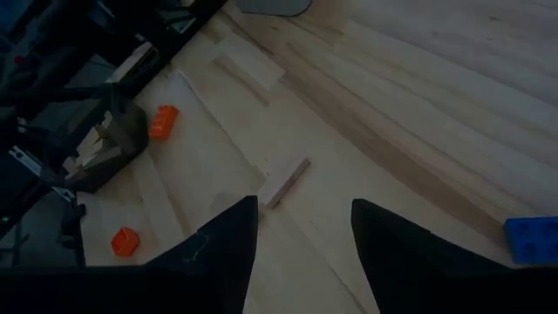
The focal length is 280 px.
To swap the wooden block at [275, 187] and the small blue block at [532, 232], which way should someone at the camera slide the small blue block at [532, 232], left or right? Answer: left
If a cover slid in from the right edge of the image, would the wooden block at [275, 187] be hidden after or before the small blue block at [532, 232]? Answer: after
